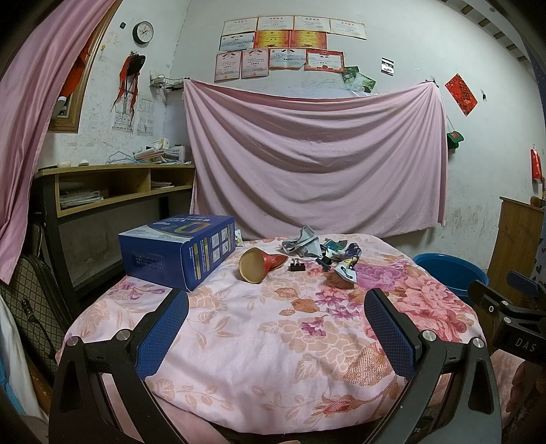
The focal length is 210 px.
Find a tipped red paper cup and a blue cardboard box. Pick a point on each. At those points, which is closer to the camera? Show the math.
Tipped red paper cup: pixel (258, 265), depth ≈ 29.3 cm
Blue cardboard box: pixel (177, 253), depth ≈ 24.7 cm
Compare the depths: 24.7 < 29.3
Closer: blue cardboard box
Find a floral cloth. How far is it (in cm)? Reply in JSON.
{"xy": [259, 328], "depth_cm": 19.6}
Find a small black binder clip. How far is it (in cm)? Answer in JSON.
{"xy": [296, 265], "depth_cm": 34.2}
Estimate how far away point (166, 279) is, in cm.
26.1
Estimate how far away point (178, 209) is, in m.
1.451
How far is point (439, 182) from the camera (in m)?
1.084
